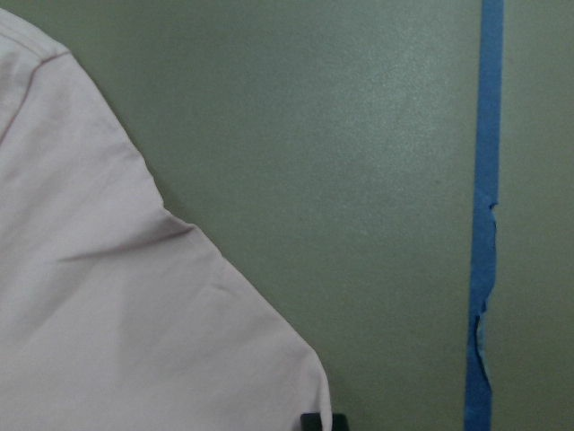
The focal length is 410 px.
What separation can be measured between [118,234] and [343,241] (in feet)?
0.312

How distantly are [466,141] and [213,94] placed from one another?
114 mm

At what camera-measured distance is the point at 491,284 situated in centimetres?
16.7

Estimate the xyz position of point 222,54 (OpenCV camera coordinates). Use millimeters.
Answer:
(-30, -74, 193)

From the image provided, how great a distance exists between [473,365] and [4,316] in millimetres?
190

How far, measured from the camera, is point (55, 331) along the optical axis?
169mm

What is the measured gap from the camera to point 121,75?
0.193m

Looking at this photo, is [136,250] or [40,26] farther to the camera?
[40,26]

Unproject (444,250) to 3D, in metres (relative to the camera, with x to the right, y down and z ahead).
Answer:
(0.064, 0.015, 0.170)

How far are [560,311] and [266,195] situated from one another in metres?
0.127

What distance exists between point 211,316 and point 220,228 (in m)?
0.036

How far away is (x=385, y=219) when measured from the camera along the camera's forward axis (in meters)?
0.174

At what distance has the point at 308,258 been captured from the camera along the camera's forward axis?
17.2 centimetres

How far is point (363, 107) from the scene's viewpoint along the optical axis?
0.185m

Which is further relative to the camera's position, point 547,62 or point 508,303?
point 547,62

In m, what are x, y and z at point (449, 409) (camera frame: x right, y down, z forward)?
(0.062, 0.074, 0.158)

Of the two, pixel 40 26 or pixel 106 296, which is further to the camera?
pixel 40 26

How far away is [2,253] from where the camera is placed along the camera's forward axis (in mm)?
174

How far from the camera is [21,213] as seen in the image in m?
0.178

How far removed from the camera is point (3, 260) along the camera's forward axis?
0.174 m

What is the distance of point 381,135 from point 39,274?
0.515 feet
